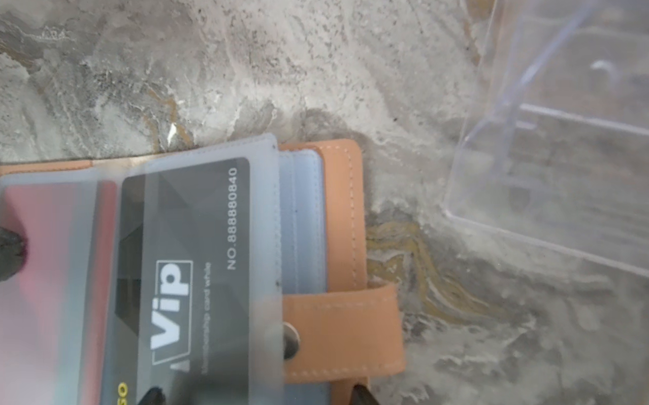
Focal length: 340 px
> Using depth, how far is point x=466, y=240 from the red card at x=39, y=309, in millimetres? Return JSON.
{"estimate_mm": 148}
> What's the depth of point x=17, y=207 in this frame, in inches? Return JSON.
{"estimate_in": 4.5}
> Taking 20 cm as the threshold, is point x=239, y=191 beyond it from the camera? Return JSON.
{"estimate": false}
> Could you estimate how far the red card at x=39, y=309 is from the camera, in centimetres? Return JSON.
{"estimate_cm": 10.6}
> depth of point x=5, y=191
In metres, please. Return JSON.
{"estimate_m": 0.115}
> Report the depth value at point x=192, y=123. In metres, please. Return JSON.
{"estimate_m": 0.123}
